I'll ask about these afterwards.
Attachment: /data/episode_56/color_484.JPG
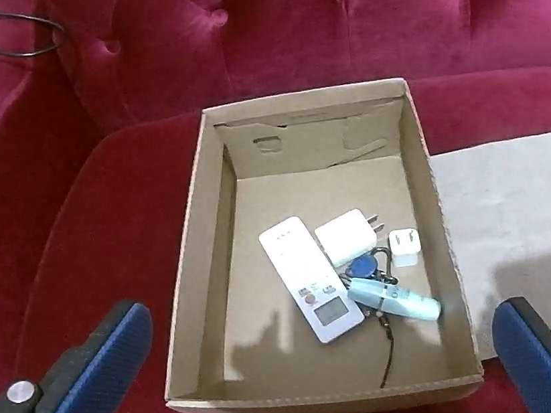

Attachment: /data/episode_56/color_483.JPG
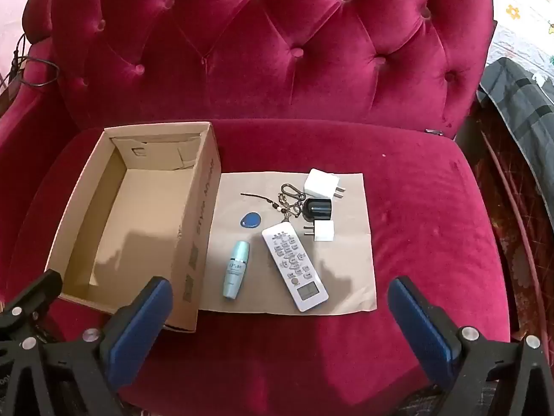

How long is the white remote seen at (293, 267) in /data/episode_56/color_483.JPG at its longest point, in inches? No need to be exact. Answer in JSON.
{"result_in": 5}
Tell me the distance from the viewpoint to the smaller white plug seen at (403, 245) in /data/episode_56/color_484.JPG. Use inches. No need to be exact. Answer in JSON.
{"result_in": 15}
